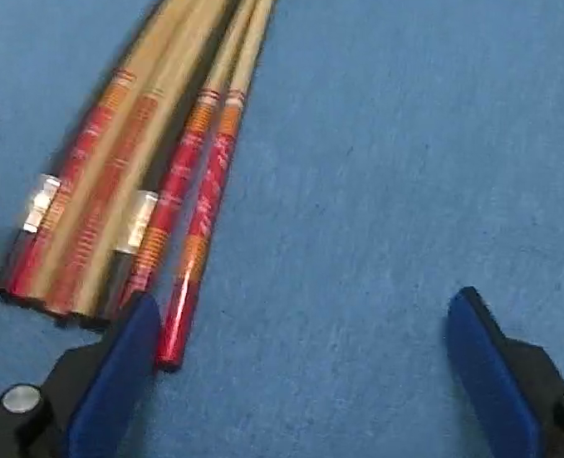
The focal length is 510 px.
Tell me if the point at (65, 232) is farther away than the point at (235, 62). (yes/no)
No
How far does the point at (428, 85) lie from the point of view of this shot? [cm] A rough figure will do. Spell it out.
Sixteen centimetres
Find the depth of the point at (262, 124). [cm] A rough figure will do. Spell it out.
Sixteen centimetres
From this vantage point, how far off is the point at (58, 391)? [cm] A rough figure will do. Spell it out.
Eight centimetres
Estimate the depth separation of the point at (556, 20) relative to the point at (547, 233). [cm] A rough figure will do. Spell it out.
Five centimetres
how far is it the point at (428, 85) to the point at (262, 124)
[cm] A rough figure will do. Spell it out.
Six centimetres
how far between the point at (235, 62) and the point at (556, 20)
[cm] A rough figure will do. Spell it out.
Fourteen centimetres
